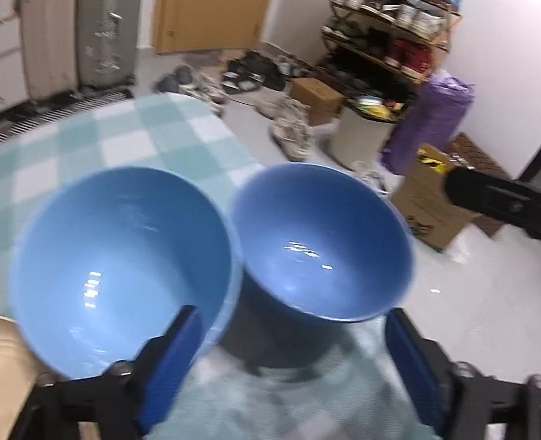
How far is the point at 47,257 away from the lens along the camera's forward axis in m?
0.18

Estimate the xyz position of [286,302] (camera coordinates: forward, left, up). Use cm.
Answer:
(18.3, -1.0, -5.3)

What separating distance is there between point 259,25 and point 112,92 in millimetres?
1425

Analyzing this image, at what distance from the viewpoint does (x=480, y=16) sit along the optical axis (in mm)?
862

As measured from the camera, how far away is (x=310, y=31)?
1814 mm

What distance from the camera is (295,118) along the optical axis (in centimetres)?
128.6

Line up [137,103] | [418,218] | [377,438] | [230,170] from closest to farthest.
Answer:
[377,438] < [230,170] < [137,103] < [418,218]

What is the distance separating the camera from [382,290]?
236mm

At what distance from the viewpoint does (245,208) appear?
255 millimetres

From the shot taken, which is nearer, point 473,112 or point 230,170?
point 230,170

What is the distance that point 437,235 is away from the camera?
0.99m

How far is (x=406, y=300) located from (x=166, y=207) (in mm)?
871

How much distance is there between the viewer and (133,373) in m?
0.07

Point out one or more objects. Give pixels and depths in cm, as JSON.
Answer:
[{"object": "darker bowl", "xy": [323, 243], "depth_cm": 30.8}, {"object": "lighter bowl", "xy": [120, 266], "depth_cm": 24.3}, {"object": "teal checked tablecloth", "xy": [134, 138], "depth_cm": 39.8}]

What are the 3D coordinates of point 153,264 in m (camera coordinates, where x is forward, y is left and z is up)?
(0.253, 0.110, -0.041)

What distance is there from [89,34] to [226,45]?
4.260ft

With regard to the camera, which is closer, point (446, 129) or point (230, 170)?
point (230, 170)

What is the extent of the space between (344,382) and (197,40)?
2.36m
